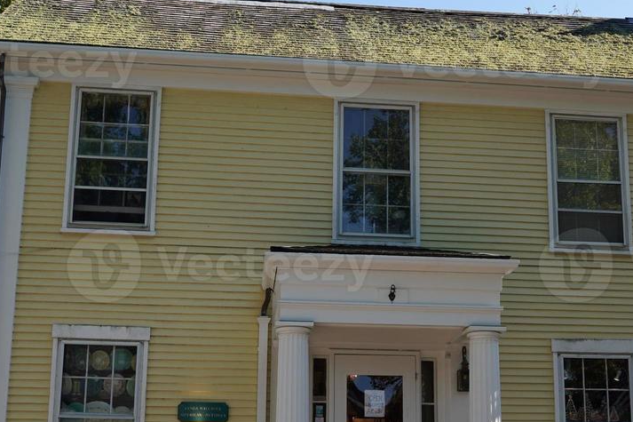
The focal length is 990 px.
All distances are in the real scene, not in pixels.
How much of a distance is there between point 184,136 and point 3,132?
1.97 meters

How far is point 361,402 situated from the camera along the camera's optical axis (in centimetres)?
1096

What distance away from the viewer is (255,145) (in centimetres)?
1170

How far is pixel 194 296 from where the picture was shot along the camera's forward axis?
11091 mm

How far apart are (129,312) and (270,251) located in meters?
2.10

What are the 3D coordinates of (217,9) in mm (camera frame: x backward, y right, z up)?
(-13710, -1298, 2679)

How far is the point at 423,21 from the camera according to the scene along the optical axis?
13.9 meters

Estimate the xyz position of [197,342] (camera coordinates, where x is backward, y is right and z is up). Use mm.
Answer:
(-10952, -1299, -1444)

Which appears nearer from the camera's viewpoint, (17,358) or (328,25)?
(17,358)

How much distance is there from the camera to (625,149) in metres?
12.0

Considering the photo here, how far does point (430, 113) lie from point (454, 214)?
50.6 inches

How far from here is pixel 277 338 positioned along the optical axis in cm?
980

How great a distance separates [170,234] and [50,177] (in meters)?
1.48

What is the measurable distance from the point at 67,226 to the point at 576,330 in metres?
5.89

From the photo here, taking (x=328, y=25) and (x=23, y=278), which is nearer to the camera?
(x=23, y=278)

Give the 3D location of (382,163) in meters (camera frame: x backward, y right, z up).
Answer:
(-11.81, 0.78, 0.55)

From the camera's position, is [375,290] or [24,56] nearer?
[375,290]

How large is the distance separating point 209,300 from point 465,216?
124 inches

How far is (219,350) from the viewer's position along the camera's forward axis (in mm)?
10940

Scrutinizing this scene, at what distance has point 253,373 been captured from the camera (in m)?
10.9

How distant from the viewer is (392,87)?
1190cm
